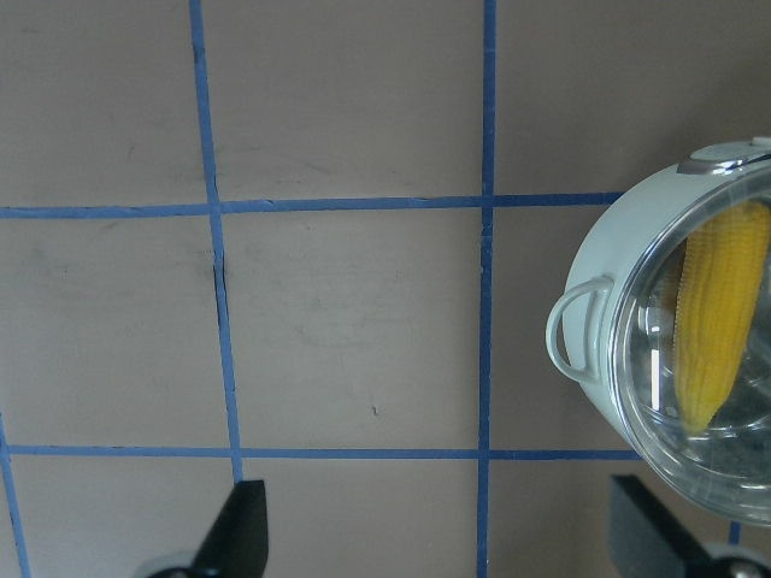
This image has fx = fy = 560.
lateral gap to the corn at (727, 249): right 223 mm
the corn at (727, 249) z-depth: 388 mm
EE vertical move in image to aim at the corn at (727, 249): up
